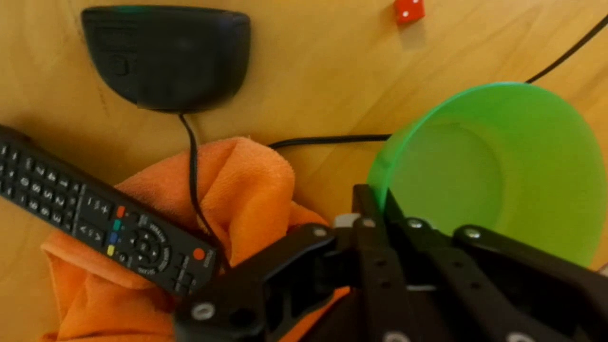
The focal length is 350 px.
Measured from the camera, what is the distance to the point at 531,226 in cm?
19.9

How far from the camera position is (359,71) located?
0.245m

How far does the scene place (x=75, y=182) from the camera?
24.5cm

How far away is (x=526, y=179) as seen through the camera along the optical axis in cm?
20.2

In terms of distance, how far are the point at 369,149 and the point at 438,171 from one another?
0.201 ft

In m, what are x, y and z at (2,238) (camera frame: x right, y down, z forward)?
(-0.271, 0.059, 0.312)

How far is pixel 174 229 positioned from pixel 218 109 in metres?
0.093

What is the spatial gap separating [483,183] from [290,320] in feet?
0.526

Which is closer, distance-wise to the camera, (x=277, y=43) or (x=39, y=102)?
(x=277, y=43)

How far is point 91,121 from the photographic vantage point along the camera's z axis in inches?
10.69

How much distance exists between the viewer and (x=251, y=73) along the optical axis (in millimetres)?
252

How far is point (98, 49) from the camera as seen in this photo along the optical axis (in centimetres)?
21.6

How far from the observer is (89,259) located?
10.22 inches

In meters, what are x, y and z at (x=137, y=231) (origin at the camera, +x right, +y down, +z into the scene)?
(-0.117, 0.041, 0.242)

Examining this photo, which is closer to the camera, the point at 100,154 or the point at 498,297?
the point at 498,297

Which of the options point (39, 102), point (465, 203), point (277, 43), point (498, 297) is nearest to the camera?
point (498, 297)

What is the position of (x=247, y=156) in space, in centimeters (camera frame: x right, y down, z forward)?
(-4.0, -1.0, 23.6)

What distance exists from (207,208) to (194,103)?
7.3cm

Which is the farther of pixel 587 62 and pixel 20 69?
pixel 20 69

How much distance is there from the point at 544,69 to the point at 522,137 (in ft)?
0.254

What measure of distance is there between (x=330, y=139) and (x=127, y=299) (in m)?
0.191

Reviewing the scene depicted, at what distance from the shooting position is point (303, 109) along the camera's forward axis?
0.256 meters

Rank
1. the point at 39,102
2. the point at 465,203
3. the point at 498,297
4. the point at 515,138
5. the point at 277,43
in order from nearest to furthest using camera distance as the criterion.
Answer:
the point at 498,297, the point at 515,138, the point at 465,203, the point at 277,43, the point at 39,102
